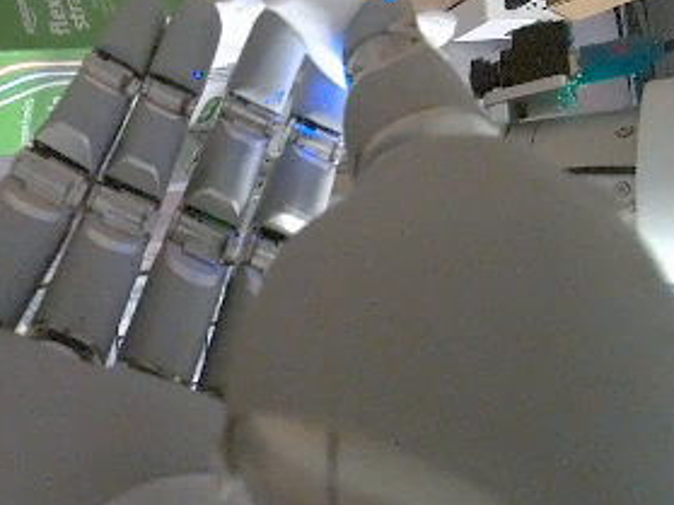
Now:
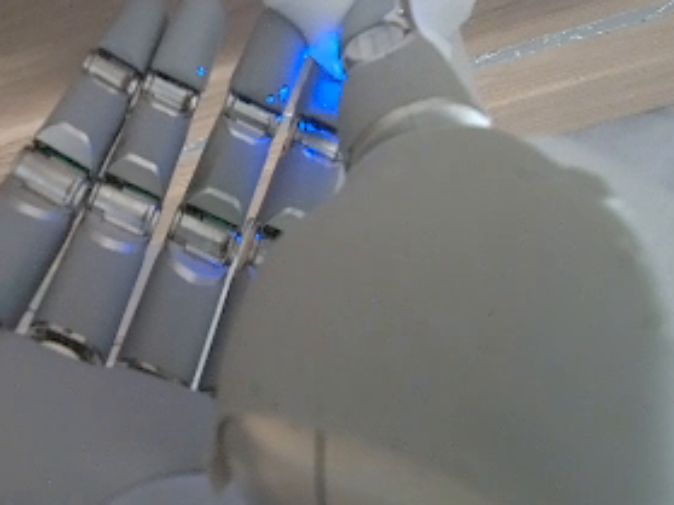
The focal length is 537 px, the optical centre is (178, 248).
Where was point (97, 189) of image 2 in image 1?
moved
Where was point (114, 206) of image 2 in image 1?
moved
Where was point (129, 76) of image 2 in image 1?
moved
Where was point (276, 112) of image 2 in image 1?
moved
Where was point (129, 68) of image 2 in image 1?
moved
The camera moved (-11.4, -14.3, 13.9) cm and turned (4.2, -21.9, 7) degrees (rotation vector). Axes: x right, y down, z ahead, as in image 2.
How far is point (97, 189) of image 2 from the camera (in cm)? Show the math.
Same point in image 1: it moved, so can't triangulate
Depth by eye ≈ 10.9 cm
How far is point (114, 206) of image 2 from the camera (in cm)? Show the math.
Same point in image 1: it moved, so can't triangulate
Depth by eye ≈ 10.8 cm
